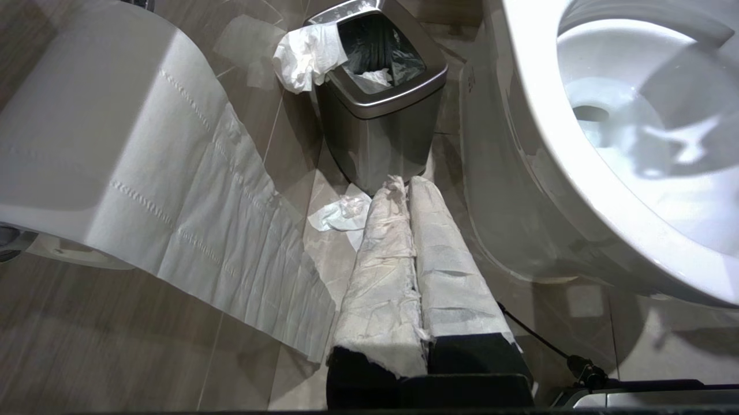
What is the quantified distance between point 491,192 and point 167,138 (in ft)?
1.954

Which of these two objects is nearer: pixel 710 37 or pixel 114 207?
pixel 114 207

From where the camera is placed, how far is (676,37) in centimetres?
49.5

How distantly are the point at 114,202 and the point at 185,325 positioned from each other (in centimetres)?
24.7

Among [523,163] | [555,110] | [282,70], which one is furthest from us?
[282,70]

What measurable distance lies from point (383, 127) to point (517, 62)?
9.12 inches

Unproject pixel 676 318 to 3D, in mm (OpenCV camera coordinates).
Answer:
(572, 197, 695)

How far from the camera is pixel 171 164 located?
15.7 centimetres

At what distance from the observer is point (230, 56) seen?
390 millimetres

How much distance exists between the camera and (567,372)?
2.155 ft

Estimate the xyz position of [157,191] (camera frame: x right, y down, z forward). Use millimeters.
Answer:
(-86, -9, 151)

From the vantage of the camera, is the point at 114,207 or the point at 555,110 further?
the point at 555,110

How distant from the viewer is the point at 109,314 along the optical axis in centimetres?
24.8

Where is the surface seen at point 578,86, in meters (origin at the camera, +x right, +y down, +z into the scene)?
(0.318, -0.194, 0.568)

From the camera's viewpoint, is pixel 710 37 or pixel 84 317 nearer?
pixel 84 317

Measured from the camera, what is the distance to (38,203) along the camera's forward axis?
0.119 meters

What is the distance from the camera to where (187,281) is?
180 millimetres

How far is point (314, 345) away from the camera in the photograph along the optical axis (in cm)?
53.3

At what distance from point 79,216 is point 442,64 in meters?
0.524

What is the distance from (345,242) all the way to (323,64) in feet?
1.158

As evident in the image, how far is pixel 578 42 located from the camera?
51.8 cm

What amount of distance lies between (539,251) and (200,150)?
23.23 inches

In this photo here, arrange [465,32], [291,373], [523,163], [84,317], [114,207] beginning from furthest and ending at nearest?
[465,32] > [291,373] > [523,163] > [84,317] > [114,207]
